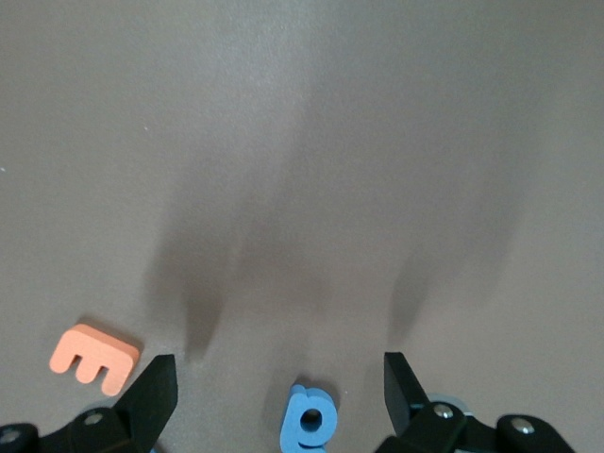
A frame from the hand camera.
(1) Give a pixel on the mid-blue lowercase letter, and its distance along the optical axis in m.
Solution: (310,423), 0.171 m
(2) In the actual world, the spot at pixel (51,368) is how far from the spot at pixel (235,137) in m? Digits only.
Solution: 0.125
